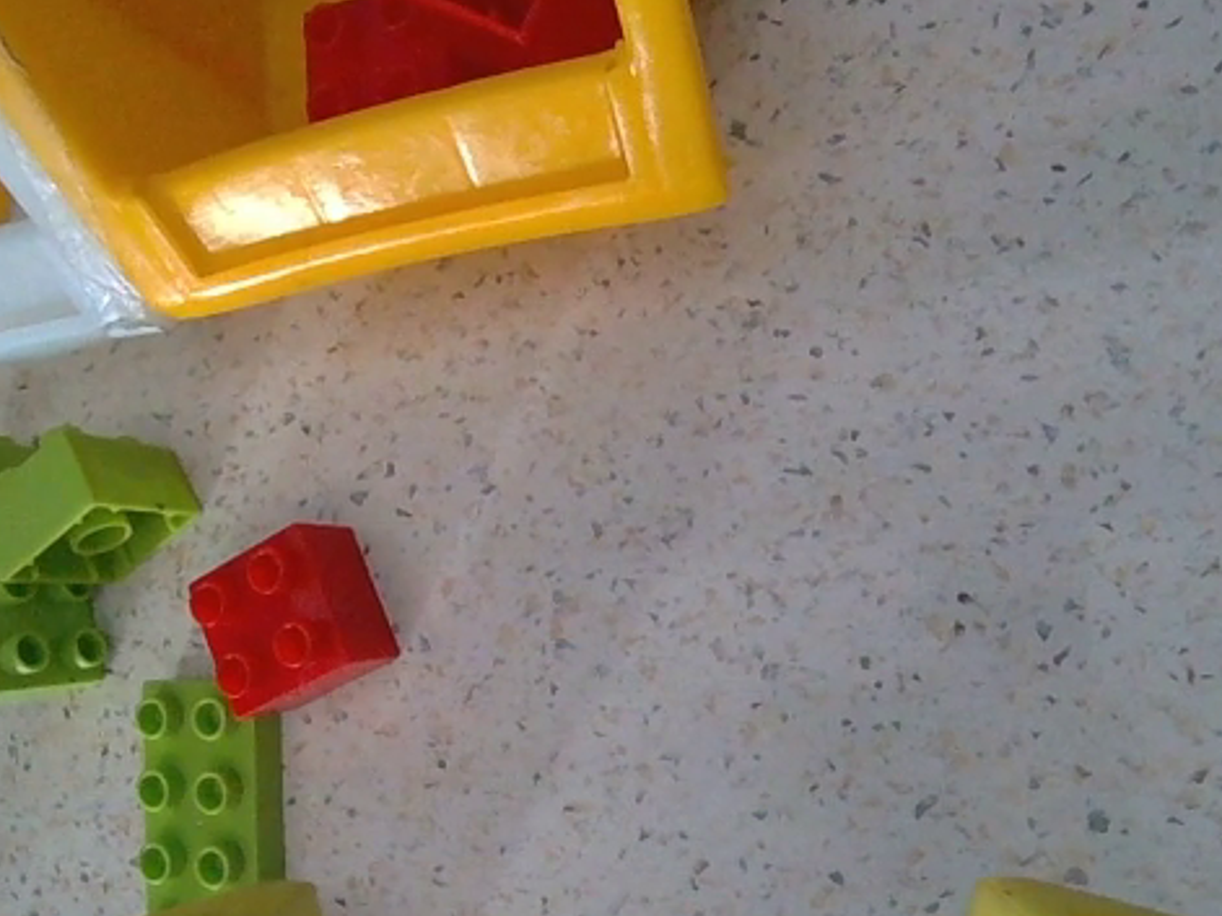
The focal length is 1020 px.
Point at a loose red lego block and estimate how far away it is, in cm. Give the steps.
Location: (291, 618)
Edge pixels: (210, 651), (372, 582)
Size in pixels = sqrt((372 - 210)^2 + (651 - 582)^2) = 176 px
True size ≈ 3.6 cm
Distance = focal length * true size / size in pixels = 1020 * 3.6 / 176 = 20.9 cm
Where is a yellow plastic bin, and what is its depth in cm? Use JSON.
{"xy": [442, 169], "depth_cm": 17.6}
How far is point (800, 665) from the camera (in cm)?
19.2
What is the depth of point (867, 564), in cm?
18.8
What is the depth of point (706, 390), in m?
0.199
